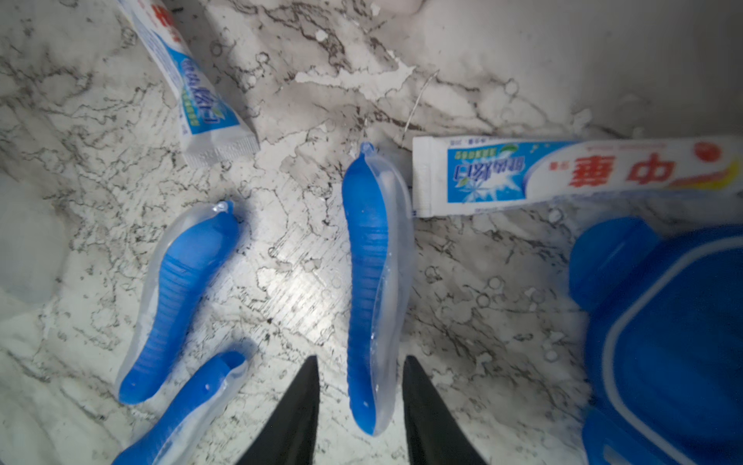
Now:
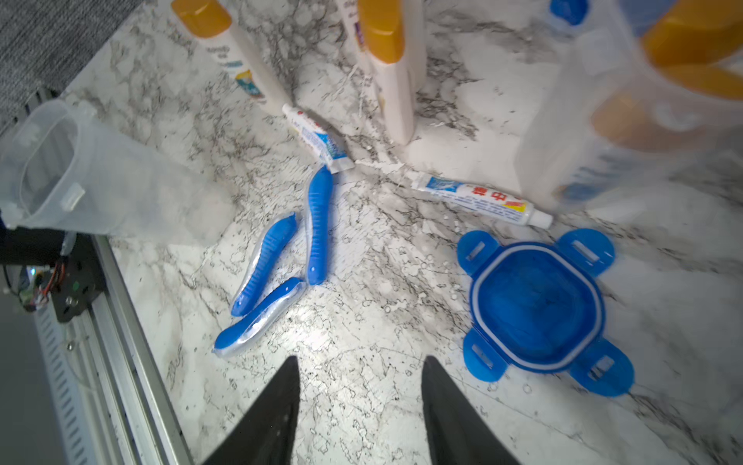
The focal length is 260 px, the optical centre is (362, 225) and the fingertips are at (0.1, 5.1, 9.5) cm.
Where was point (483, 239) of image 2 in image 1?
[623, 239]
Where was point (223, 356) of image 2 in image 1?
out of view
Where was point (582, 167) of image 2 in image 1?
out of view
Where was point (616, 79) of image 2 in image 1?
out of view
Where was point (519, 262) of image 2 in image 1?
[706, 277]
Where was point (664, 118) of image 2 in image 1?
out of view
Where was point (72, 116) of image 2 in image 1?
out of view
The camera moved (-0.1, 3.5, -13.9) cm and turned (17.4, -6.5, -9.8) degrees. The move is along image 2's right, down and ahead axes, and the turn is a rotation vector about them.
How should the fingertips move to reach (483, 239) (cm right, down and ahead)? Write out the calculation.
Same point in image 1: (623, 239)
Lens distortion: small
Corrected for the turn = (623, 239) rotated by (-17.4, 6.5, 9.8) degrees = (708, 391)
Parallax in x = 708 - 483 = 225 px
Pixels from centre = 708 - 362 = 346 px
Depth = (focal length · move right - pixels from centre · move ahead) / parallax = (260 · (-0.1) - 346 · (-13.9)) / 225 = (-26 - (-4809.4)) / 225 = 4783.4 / 225 = 21.3 cm
Right of the camera = (x - centre x) · depth / focal length = (483 - 362) · 21.3 / 260 = 9.9 cm
Down from the camera = (y - centre y) · depth / focal length = (239 - 225) · 21.3 / 260 = 1.1 cm
From the fingertips = (right, down, depth) - fingertips = (9.9, 1.1, 21.3) - (0.1, 5.1, 9.5) = (9.8, -4.0, 11.8) cm
If I closed now, would that point be between the fingertips? no
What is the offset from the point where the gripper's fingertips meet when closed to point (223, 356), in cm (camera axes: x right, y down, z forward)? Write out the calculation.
Same point in image 1: out of view, so can't triangulate
Estimated depth ≈ 24.4 cm
Right of the camera ≈ -13.0 cm
Down from the camera ≈ 11.5 cm
From the fingertips = (right, down, depth) - fingertips = (-13.0, 11.5, 24.4) - (0.1, 5.1, 9.5) = (-13.1, 6.4, 14.9) cm
If I closed now, would that point be between the fingertips? no
